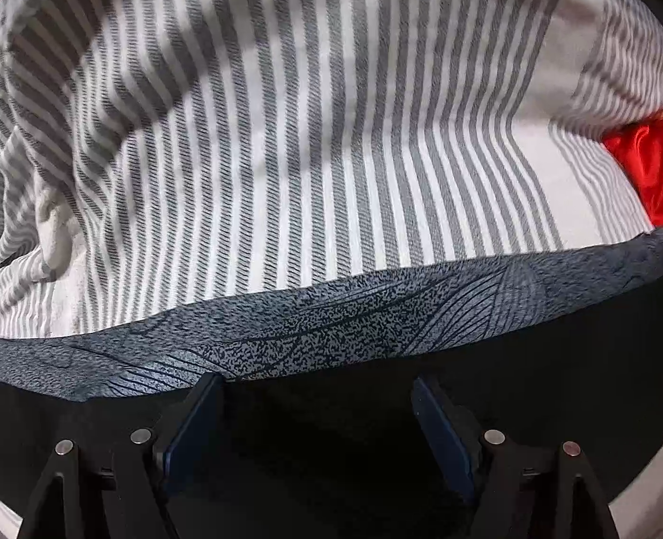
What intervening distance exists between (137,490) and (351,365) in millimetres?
114

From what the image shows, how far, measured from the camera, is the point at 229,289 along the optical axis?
152mm

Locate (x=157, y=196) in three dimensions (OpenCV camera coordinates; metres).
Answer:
(-0.096, -0.043, 0.139)

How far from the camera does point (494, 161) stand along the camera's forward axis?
0.544ft

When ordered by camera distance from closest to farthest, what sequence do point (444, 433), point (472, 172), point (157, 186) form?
point (444, 433)
point (157, 186)
point (472, 172)

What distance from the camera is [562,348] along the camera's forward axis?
134mm

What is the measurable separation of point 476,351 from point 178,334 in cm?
16.6

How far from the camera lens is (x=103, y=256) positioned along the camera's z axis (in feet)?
0.472

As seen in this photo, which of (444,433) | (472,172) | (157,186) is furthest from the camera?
(472,172)

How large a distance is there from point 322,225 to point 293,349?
67 mm

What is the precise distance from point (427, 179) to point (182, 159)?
136mm

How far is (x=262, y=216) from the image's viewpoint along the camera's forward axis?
15.2 cm

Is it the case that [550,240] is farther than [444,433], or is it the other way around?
[550,240]

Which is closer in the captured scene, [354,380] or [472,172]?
[354,380]

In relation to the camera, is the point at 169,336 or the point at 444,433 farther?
the point at 169,336

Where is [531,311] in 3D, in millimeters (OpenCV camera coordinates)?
(119, 22, 143)

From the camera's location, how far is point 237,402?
0.136 m

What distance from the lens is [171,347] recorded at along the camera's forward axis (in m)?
0.146

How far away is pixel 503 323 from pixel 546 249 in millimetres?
64

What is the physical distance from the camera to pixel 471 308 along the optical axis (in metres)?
0.145

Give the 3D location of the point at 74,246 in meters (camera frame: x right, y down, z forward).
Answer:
(-0.185, -0.022, 0.151)

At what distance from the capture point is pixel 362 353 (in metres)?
0.142

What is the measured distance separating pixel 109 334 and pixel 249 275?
110 millimetres
